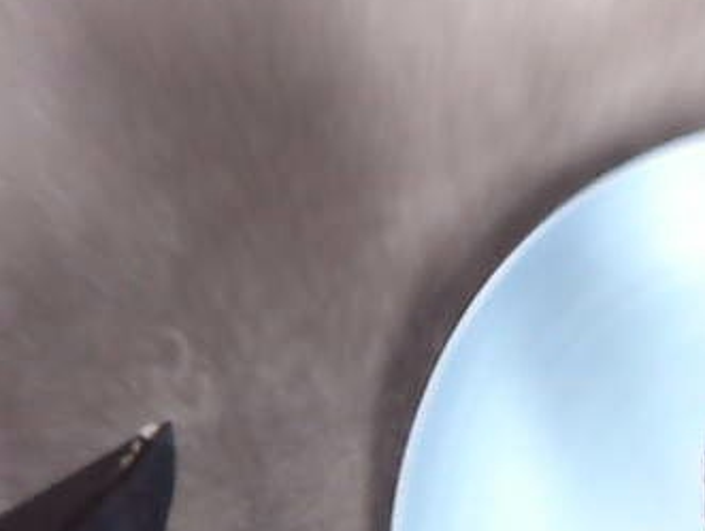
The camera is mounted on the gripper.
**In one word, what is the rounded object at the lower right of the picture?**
Plate

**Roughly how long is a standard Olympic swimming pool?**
50 metres

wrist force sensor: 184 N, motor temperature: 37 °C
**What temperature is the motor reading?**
37 °C

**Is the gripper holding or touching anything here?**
No, I can't see it holding or touching anything.

**Camera distance of the plate at column 682, row 323? [millimeters] Roughly is fine.**
230 mm

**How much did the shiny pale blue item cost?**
The photo can't tell me that.

**I want to know how far the surface at column 514, row 84 is from the camera. [millimeters] Roughly is fine.**
252 mm

